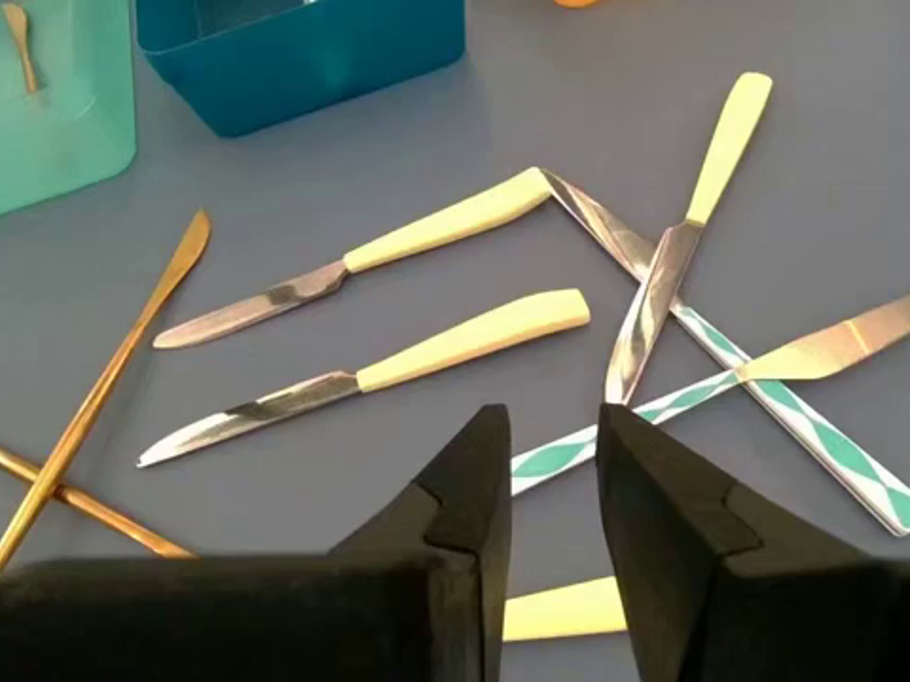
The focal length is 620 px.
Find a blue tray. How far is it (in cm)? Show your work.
Location: (262, 59)
Endpoints: (156, 68), (433, 68)
Size in the image = 433 - 156 = 277 px
True size ≈ 15.5 cm
Distance from the camera = focal length × true size / size in the image = 620 × 15.5 / 277 = 34.7 cm
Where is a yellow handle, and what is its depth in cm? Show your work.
Location: (554, 311)
Endpoints: (357, 373), (585, 301)
Size in the image = √((585 - 357)² + (373 - 301)²) = 239 px
True size ≈ 10.9 cm
Distance from the camera = focal length × true size / size in the image = 620 × 10.9 / 239 = 28.3 cm
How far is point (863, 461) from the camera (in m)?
0.24
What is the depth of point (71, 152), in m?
0.35
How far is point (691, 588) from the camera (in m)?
0.07
